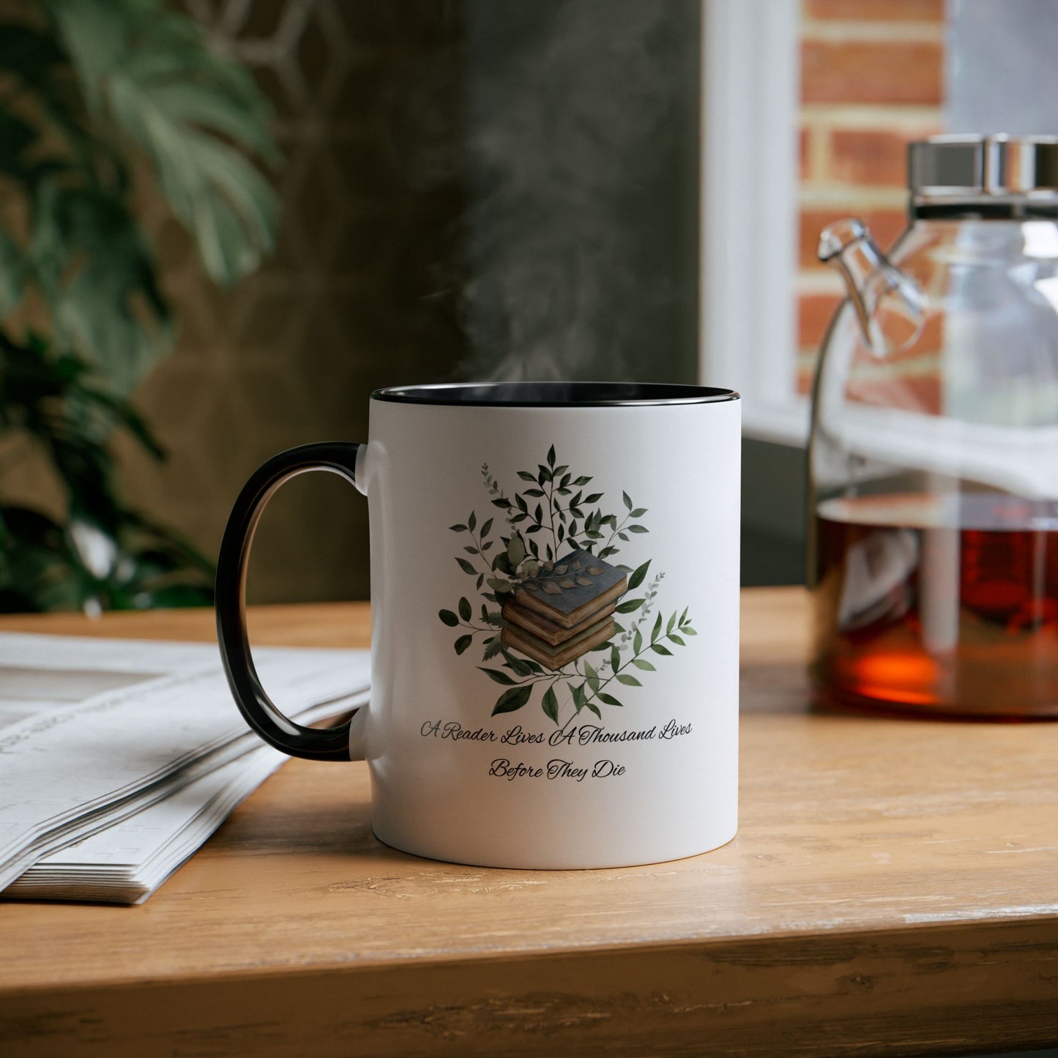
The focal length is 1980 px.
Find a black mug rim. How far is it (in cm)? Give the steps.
Pixel: (553, 395)
Edge pixels: (371, 395), (736, 395)
Size in pixels = 736 - 371 = 365 px
Actual size ≈ 8.1 cm
Depth = focal length · actual size / size in pixels = 1980 · 8.1 / 365 = 43.9 cm
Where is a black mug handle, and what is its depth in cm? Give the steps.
Pixel: (238, 603)
Edge pixels: (270, 743), (273, 457)
Size in pixels = √((273 - 270)² + (743 - 457)²) = 286 px
Actual size ≈ 6.3 cm
Depth = focal length · actual size / size in pixels = 1980 · 6.3 / 286 = 43.6 cm
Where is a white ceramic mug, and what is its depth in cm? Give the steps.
Pixel: (534, 619)
Edge pixels: (513, 386), (556, 865)
Size in pixels = √((556 - 513)² + (865 - 386)²) = 481 px
Actual size ≈ 9.8 cm
Depth = focal length · actual size / size in pixels = 1980 · 9.8 / 481 = 40.3 cm
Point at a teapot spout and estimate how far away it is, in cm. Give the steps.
Pixel: (874, 288)
Edge pixels: (834, 222), (910, 345)
Size in pixels = √((910 - 834)² + (345 - 222)²) = 145 px
Actual size ≈ 4.0 cm
Depth = focal length · actual size / size in pixels = 1980 · 4.0 / 145 = 54.6 cm
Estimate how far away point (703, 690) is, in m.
0.412
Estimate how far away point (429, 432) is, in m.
0.406
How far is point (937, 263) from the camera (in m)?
0.554
